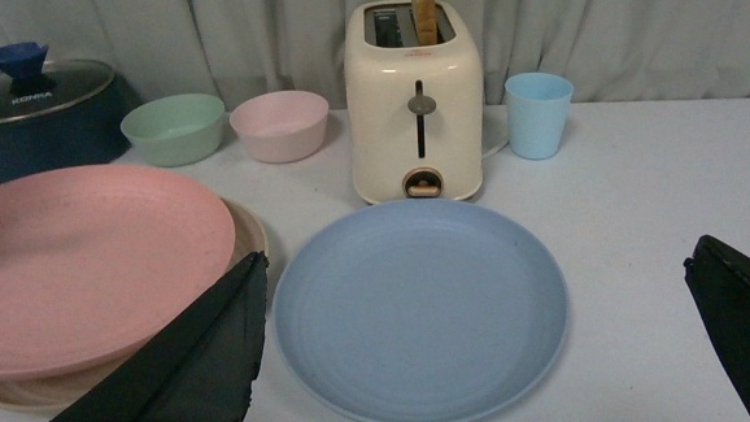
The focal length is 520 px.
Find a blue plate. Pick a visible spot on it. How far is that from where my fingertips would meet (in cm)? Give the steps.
Where the fingertips would meet: pixel (456, 254), depth ≈ 10.0 cm
Blue plate: pixel (422, 308), depth ≈ 41.2 cm
Forward = object depth - fingertip depth = 41.2 - 10.0 = 31.2 cm
Right of the fingertips ≈ -0.3 cm
Down from the fingertips ≈ 11.3 cm
Distance = √(forward² + right² + down²) = √(31.2² + (-0.3)² + 11.3²) = 33.2 cm
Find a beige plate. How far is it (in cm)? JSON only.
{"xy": [49, 392], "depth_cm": 35.1}
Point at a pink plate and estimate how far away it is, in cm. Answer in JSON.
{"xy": [110, 248], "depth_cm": 48.1}
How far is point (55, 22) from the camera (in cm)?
64.3
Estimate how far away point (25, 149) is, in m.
0.555
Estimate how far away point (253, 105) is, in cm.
66.4
